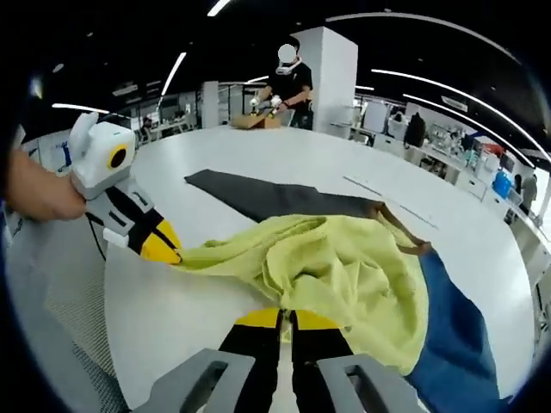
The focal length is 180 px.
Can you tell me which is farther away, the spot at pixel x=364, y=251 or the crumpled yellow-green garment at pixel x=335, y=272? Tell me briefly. The spot at pixel x=364, y=251 is further.
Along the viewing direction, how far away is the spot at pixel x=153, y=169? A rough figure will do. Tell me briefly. Looks like 517mm.
